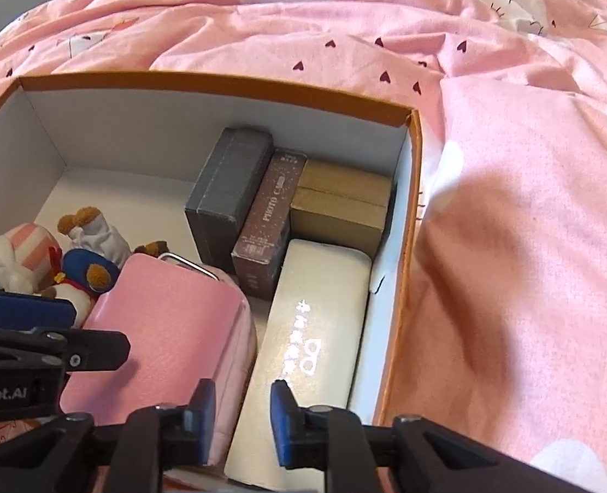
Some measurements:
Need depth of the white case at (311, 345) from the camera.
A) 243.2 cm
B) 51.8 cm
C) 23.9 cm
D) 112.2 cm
C
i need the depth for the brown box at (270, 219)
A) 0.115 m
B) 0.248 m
B
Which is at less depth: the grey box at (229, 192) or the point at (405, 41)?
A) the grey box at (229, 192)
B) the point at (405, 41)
A
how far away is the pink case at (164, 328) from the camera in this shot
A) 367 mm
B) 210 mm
B
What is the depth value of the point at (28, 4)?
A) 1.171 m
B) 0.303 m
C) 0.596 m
A
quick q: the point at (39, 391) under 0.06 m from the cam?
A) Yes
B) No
B
